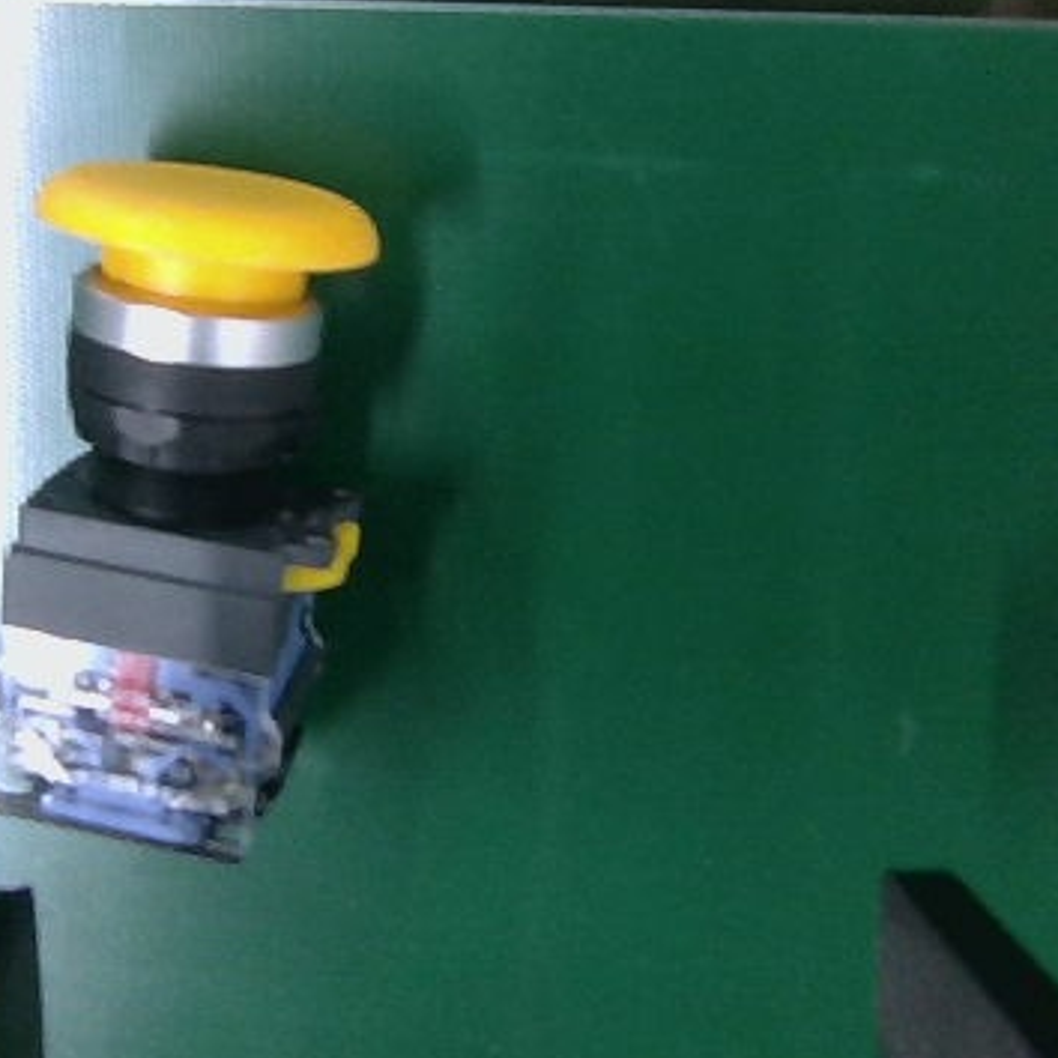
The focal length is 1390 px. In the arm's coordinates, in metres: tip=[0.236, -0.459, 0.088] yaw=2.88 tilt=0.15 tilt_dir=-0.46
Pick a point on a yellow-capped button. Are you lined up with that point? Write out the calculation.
Yellow-capped button: at (183, 231)
Spot straight below the gripper: (463, 825)
Error right in the picture ~ -0.026 m
Error up in the picture ~ 0.078 m
Picture right, in the arm's axes = (cos(yaw), sin(yaw)) = (cos(2.88), sin(2.88)) = (-0.966, 0.259)
Picture up, in the arm's axes = (-sin(yaw), cos(yaw)) = (-0.259, -0.966)
Move = error right * picture right + error up * picture up = -0.026 * (-0.966, 0.259) + 0.078 * (-0.259, -0.966) = (0.005, -0.082) m
New position = tip + move = (0.236, -0.459) + (0.005, -0.082) = (0.241, -0.541) m
Distance to move = sqrt(0.005**2 + (-0.082)**2) = 0.082 m
Lined up (within 0.02 m)? 0.082 >= 0.02, so no
